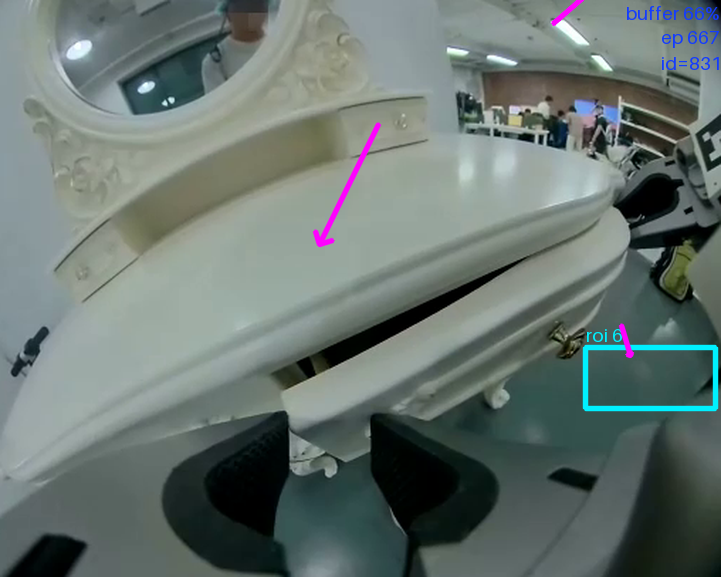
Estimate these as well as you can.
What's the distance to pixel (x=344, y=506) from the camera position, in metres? 0.468 metres
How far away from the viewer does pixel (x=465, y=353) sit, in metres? 0.103 metres
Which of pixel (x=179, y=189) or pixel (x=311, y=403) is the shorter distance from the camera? Pixel (x=311, y=403)
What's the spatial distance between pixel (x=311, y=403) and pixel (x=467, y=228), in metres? 0.110 metres
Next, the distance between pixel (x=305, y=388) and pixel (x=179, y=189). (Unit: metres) 0.400 metres
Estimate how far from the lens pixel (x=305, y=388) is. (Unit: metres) 0.088 metres
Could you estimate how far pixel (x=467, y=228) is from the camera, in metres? 0.102 metres
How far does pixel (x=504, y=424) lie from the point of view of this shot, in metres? 0.521 metres
